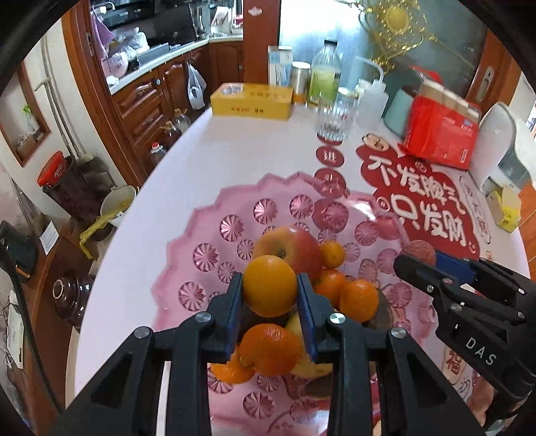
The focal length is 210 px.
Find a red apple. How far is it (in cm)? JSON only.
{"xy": [297, 246], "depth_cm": 18.9}
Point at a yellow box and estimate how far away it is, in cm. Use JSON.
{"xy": [251, 100], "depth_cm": 38.8}
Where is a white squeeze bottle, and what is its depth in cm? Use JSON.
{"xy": [372, 100], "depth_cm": 36.9}
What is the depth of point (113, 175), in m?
0.976
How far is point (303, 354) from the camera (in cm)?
14.0
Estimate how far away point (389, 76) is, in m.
0.377
